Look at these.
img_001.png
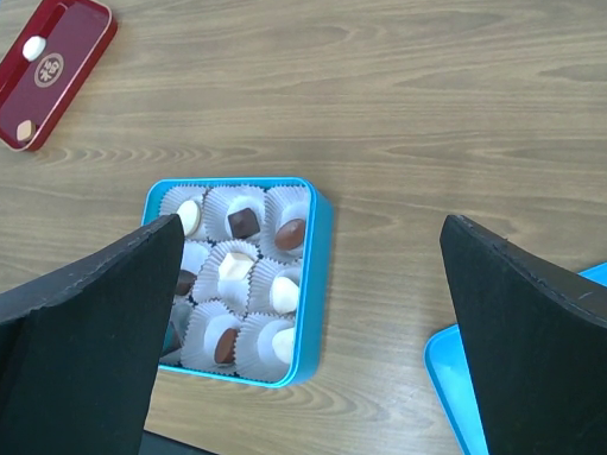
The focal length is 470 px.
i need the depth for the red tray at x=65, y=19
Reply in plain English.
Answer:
I'd estimate 27.4 in.
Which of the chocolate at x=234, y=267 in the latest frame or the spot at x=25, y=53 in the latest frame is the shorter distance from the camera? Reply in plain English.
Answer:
The chocolate at x=234, y=267 in the latest frame is nearer.
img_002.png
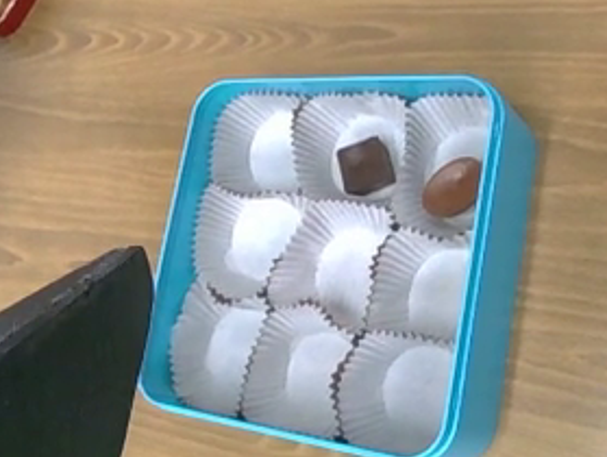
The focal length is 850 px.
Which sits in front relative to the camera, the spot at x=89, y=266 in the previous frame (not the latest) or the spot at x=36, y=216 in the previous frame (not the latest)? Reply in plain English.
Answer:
The spot at x=89, y=266 in the previous frame (not the latest) is closest.
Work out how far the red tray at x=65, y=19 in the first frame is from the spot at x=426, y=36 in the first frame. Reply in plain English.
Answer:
Best guess: 21.7 in.
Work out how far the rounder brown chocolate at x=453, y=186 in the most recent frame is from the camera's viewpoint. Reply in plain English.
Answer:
That's 17.1 in.
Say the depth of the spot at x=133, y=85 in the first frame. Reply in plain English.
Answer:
The camera is 24.1 in from the spot at x=133, y=85 in the first frame.
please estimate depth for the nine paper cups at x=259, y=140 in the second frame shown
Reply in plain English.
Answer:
It's roughly 20.3 in from the lens.
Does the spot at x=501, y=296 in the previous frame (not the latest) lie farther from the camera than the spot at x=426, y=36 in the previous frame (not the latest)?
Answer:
nope
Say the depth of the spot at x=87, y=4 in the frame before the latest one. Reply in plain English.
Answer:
Around 26.6 in.
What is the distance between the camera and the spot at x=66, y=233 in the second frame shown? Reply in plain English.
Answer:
Depth: 24.0 in.
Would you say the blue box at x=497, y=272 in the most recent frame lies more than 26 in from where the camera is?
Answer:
nope
